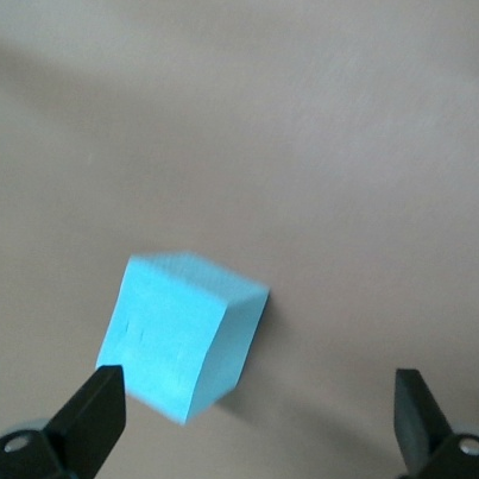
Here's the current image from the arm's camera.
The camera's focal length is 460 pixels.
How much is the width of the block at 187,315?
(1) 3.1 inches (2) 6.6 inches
(1)

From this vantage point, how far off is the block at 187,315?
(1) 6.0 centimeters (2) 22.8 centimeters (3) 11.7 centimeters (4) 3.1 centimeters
(2)

